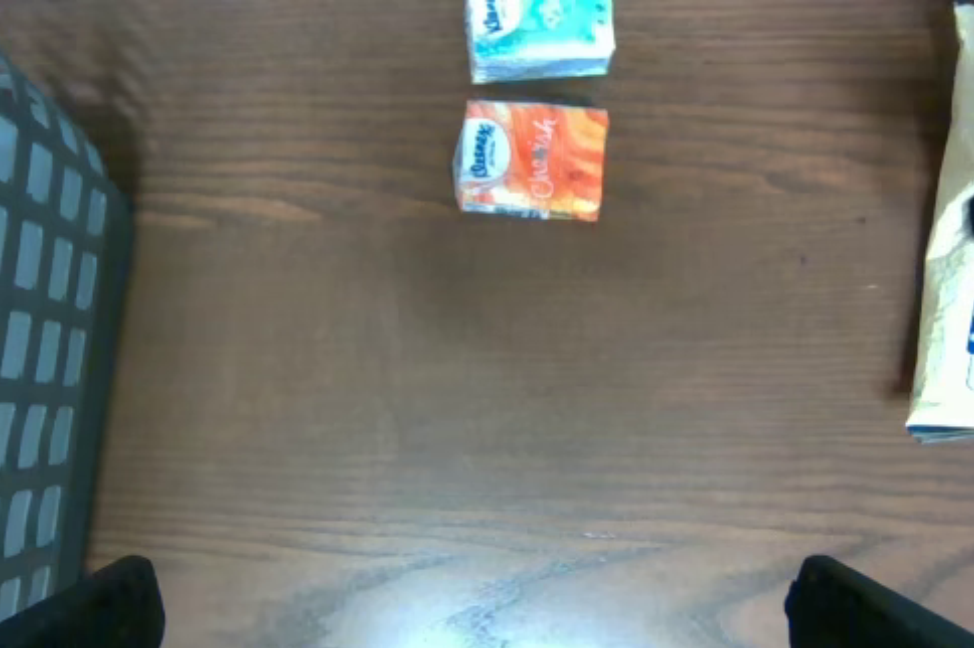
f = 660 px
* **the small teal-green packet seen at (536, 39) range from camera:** 33.3 cm
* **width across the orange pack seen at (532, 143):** 7.2 cm
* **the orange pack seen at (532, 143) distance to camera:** 32.8 cm
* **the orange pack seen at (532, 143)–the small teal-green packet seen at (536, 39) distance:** 5.6 cm
